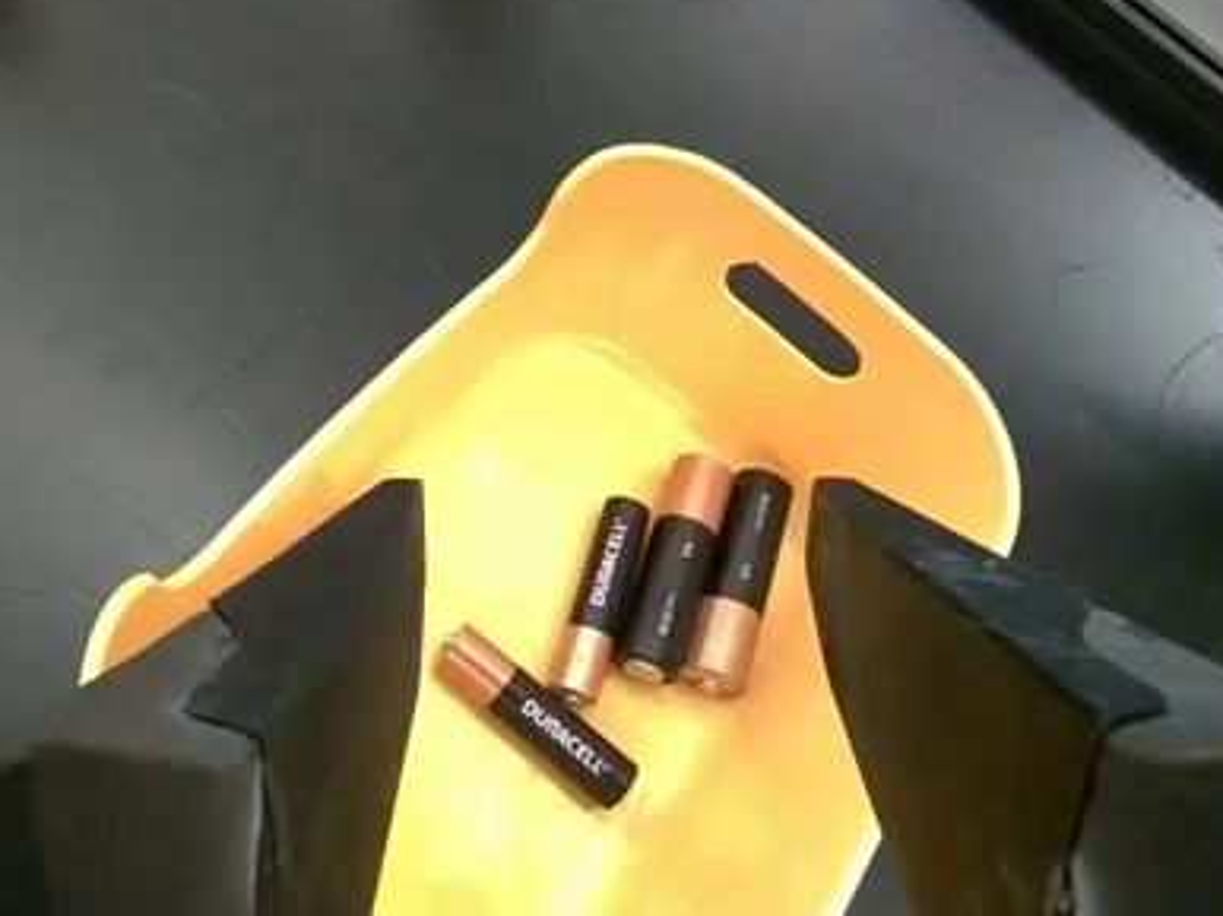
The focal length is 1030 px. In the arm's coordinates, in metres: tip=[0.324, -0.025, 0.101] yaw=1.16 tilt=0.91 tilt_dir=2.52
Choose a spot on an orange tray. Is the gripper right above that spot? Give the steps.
Orange tray: at (603, 366)
Spot straight below the gripper: (417, 710)
Gap right in the image ≈ 0.034 m
Gap up in the image ≈ 0.072 m
Image right, in the arm's axes = (cos(yaw), sin(yaw)) = (cos(1.16), sin(1.16)) = (0.399, 0.917)
Image up, in the arm's axes = (-sin(yaw), cos(yaw)) = (-0.917, 0.399)
Move = gap right * image right + gap up * image up = 0.034 * (0.399, 0.917) + 0.072 * (-0.917, 0.399) = (-0.052, 0.060) m
New position = tip + move = (0.324, -0.025) + (-0.052, 0.060) = (0.272, 0.035) m
Length of the move = sqrt((-0.052)^2 + 0.060^2) = 0.079 m
Lined up (within 0.02 m)? 0.079 >= 0.02, so no
